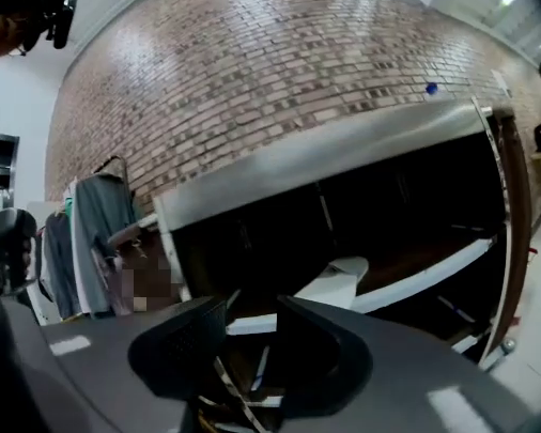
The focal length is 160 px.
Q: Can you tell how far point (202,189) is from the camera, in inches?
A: 10.8 inches
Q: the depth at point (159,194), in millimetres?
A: 808 millimetres
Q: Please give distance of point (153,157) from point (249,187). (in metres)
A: 0.921 metres
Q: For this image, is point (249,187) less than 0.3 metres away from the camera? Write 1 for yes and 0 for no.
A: 1
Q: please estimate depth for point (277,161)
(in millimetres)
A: 251 millimetres
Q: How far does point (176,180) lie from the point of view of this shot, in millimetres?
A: 794 millimetres
